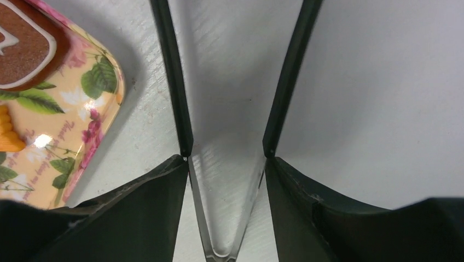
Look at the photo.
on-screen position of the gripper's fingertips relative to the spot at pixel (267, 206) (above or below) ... above
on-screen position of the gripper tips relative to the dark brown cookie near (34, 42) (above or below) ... below
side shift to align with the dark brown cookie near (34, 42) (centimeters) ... 9.6 left
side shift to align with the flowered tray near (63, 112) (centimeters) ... 9.7 left
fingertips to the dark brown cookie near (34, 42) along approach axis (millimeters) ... 28
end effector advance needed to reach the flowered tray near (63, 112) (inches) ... 0.7
